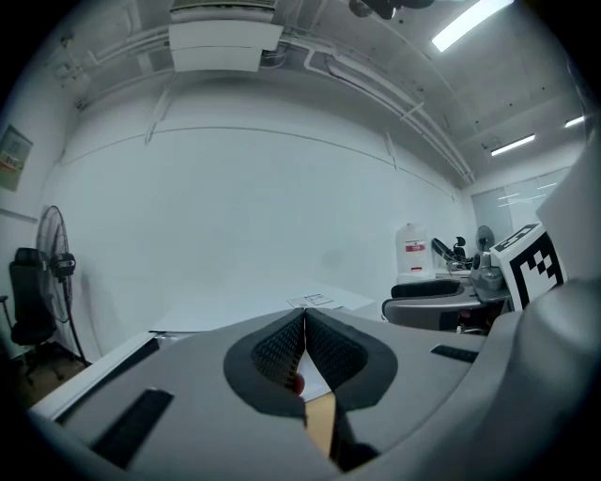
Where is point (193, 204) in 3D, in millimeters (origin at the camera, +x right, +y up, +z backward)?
(-681, 227, -763)

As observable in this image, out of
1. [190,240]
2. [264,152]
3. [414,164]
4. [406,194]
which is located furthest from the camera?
[414,164]

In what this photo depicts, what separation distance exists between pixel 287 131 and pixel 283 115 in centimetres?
21.8

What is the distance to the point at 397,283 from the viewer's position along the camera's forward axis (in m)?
1.283

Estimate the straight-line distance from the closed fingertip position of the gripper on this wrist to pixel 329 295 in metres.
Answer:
0.255

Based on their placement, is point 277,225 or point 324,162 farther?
point 324,162

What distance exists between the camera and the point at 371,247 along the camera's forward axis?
3.942 ft

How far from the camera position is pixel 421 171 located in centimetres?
182.0

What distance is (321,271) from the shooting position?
1.008 metres

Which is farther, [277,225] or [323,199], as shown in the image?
[323,199]

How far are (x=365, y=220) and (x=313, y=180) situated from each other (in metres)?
0.585

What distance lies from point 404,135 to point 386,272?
2432 millimetres

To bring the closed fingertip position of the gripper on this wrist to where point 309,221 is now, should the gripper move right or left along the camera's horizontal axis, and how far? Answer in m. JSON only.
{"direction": "right", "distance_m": 0.051}

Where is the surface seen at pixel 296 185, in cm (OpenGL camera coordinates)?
(-3.7, 40.5, -101.4)

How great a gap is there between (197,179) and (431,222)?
2849mm

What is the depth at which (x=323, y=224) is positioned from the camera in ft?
3.462

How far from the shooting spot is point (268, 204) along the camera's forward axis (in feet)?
3.047

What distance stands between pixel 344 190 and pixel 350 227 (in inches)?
13.11

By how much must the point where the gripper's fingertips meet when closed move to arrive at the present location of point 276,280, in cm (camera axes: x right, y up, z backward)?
(-16.9, -21.1, -78.6)

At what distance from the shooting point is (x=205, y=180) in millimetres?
796

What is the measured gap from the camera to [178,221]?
28.39 inches

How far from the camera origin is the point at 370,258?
118.5 cm

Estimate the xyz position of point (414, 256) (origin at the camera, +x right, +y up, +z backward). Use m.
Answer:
(1.095, -0.165, -1.155)

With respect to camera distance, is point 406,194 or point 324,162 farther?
point 406,194

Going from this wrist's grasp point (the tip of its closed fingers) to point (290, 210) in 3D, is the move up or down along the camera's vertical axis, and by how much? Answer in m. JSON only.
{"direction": "up", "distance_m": 0.257}

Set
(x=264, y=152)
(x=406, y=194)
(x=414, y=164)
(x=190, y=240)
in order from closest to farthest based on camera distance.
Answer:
(x=190, y=240), (x=264, y=152), (x=406, y=194), (x=414, y=164)

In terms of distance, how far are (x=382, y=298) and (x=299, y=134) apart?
5.548 feet
